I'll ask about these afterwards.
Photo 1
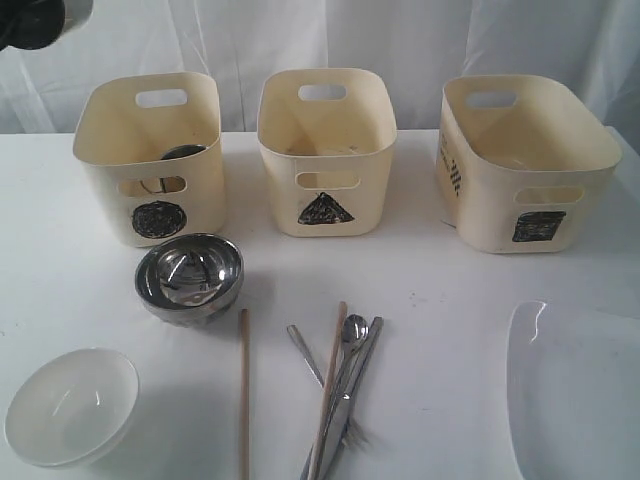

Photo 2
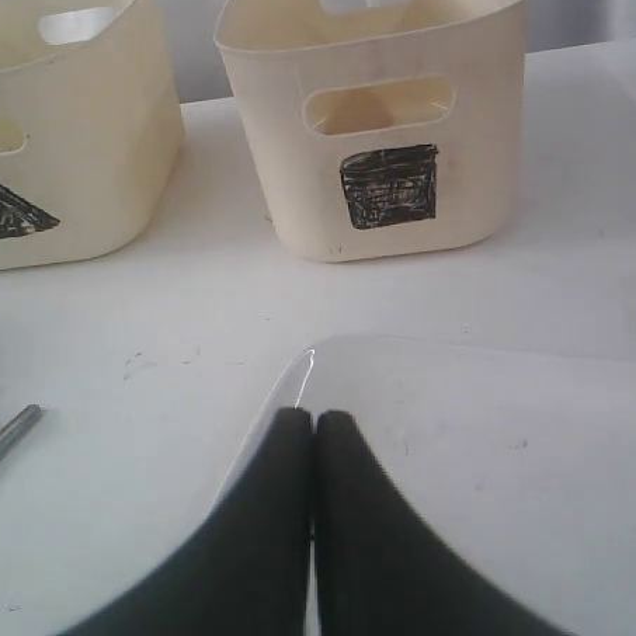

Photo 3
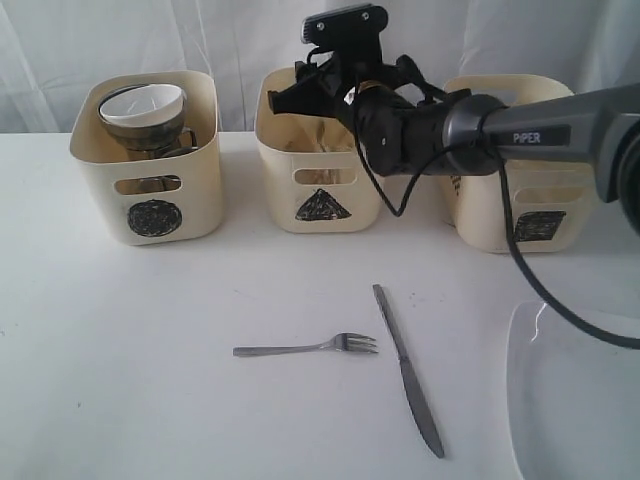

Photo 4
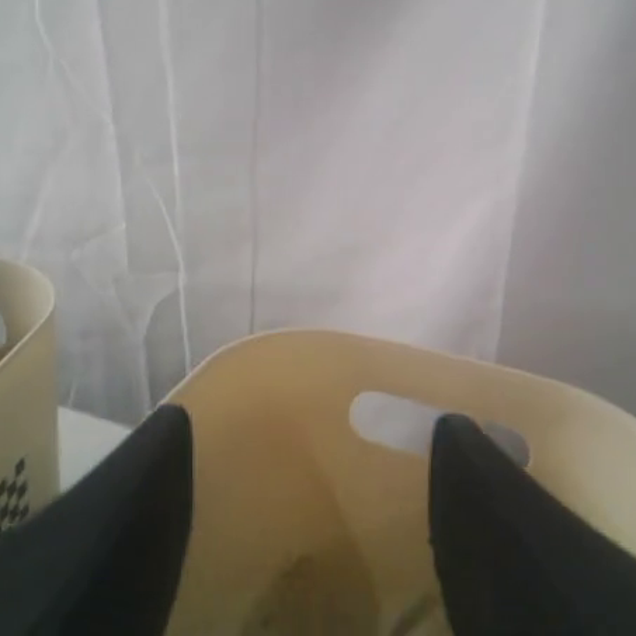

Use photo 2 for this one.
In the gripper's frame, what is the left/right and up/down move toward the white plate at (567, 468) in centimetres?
right 12, then down 12

